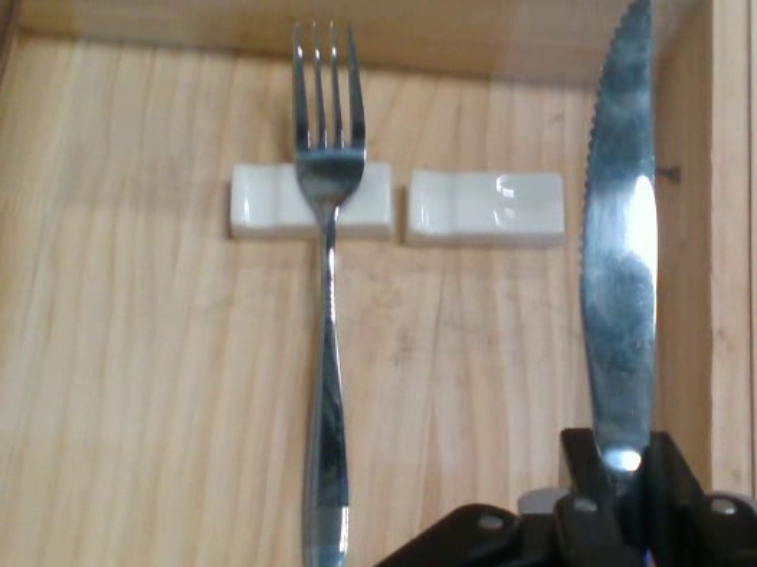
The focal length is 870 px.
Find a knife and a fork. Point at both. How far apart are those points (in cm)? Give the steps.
Knife: pixel (619, 266), depth ≈ 16.9 cm
Fork: pixel (328, 324), depth ≈ 39.9 cm
Difference in the image plane ≈ 9.2 cm
Depth difference = 39.9 - 16.9 = 23.0 cm
Straight-line distance = √(difference in the image plane² + depth difference²) = √(9.2² + 23.0²) = 24.8 cm
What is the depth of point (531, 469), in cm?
39.8
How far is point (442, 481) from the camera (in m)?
0.394
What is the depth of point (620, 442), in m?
0.171
